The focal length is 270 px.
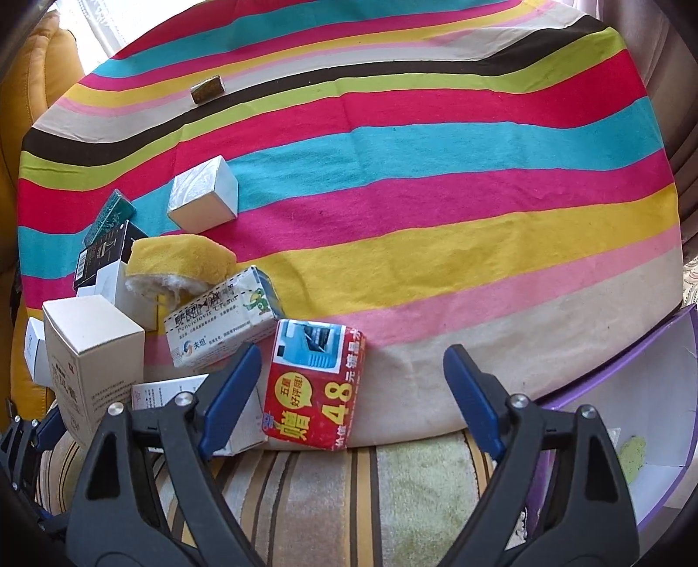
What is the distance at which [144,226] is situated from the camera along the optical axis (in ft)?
0.637

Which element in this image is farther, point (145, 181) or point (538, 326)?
point (145, 181)

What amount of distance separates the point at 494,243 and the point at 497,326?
5.5cm

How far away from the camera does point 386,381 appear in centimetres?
13.4

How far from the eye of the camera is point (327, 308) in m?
0.151

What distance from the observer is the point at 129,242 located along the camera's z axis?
14.8cm

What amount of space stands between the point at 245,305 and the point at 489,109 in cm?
28.2

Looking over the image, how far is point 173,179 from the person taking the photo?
0.689ft

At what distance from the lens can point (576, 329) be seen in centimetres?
13.1

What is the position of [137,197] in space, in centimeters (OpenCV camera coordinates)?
(-23.4, -8.0, 21.3)

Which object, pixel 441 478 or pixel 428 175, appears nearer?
pixel 441 478

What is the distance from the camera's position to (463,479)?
0.094 metres

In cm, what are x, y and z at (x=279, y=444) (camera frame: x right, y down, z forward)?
(-4.1, 9.7, 12.4)

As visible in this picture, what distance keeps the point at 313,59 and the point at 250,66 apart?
10.5 cm

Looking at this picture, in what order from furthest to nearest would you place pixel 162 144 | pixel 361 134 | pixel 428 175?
pixel 162 144, pixel 361 134, pixel 428 175

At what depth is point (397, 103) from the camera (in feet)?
0.723

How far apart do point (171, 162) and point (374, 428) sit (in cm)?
30.6

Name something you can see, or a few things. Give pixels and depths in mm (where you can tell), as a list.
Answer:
- small dark block [207, 89]: 256 mm
- striped cloth [436, 174]: 182 mm
- purple-edged white box [644, 428]
- yellow sponge [183, 257]: 119 mm
- silver cube box [203, 196]: 151 mm
